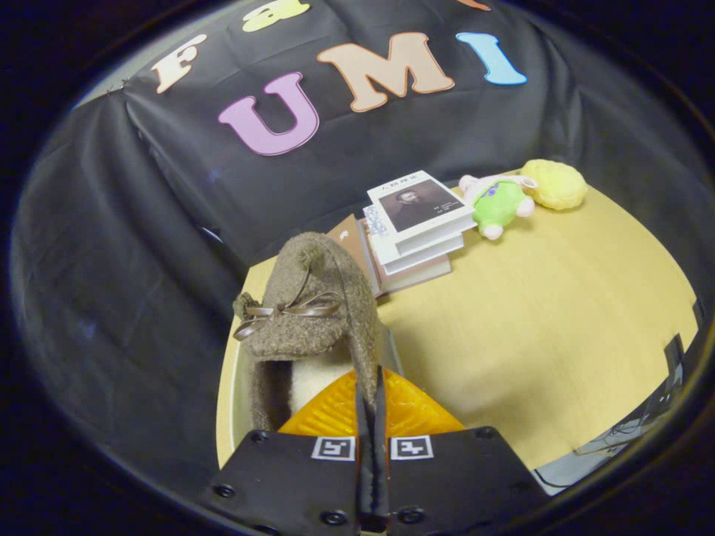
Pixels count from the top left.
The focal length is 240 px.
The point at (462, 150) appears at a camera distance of 65 cm.
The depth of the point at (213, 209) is 76 cm.
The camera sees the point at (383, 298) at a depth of 48 cm.
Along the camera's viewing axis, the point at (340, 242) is 56 cm out.
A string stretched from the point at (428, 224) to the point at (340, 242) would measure 22 cm.
